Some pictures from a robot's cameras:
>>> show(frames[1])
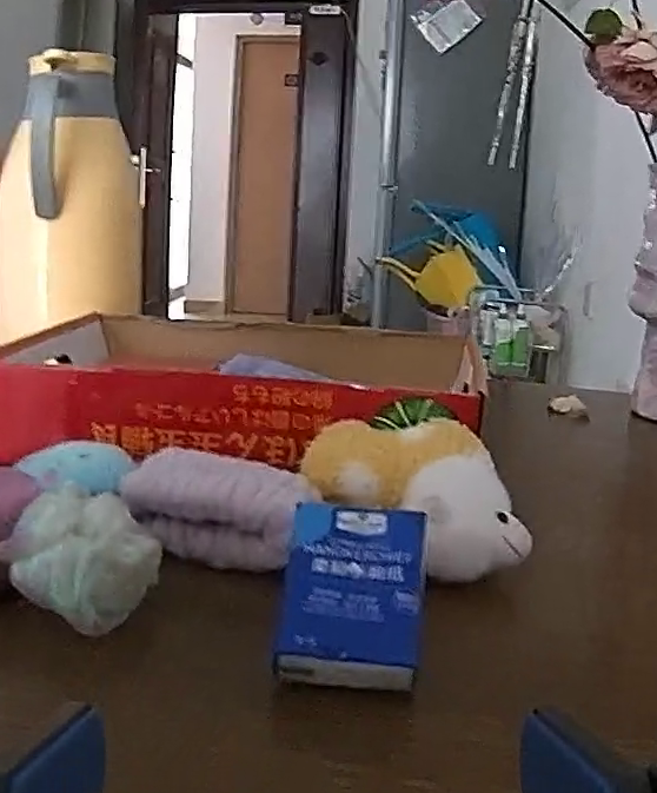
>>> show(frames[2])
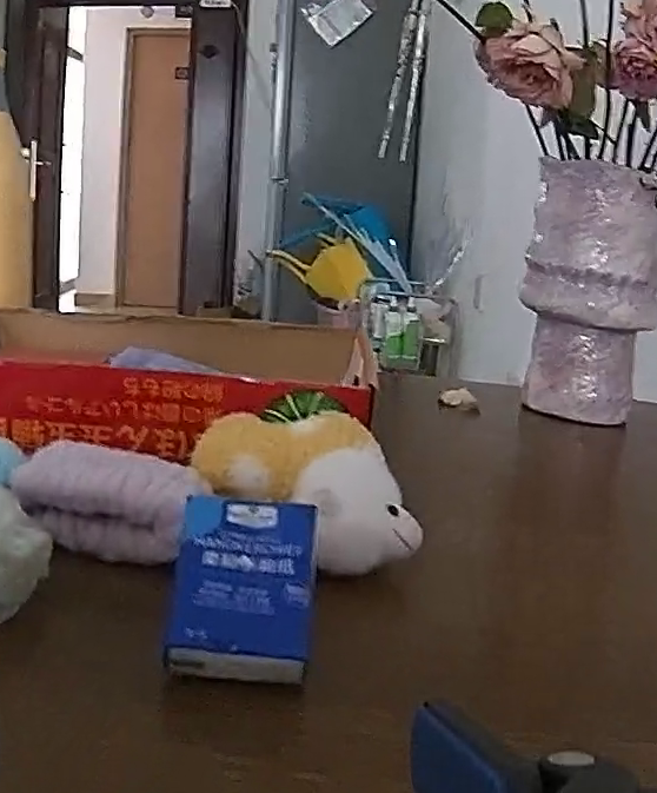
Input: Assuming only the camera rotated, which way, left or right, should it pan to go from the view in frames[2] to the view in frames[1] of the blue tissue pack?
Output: Left.
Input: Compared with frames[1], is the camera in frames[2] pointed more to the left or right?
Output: Right.
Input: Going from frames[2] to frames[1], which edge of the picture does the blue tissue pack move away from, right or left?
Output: Left.
